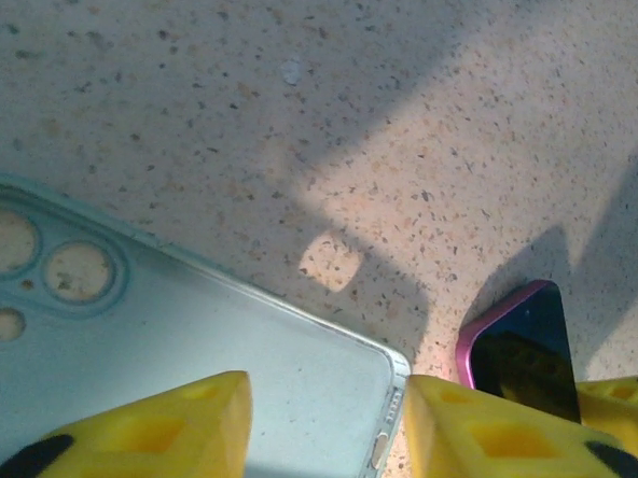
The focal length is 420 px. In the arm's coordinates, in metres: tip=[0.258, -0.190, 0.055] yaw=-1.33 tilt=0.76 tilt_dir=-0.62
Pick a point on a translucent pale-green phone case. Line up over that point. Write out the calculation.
Translucent pale-green phone case: pixel (192, 340)
Where the gripper would land: (246, 353)
Gap right in the picture ≈ -0.016 m
Gap up in the picture ≈ 0.006 m
Picture right, in the arm's axes = (cos(yaw), sin(yaw)) = (cos(-1.33), sin(-1.33)) = (0.238, -0.971)
Picture up, in the arm's axes = (-sin(yaw), cos(yaw)) = (0.971, 0.238)
Move = gap right × picture right + gap up × picture up = -0.016 × (0.238, -0.971) + 0.006 × (0.971, 0.238) = (0.002, 0.017) m
Goal = tip + move = (0.258, -0.190) + (0.002, 0.017) = (0.260, -0.173) m
Distance to move = √(0.002² + 0.017²) = 0.017 m
Lined up before the move (within 0.02 m)? 0.017 < 0.02, so yes
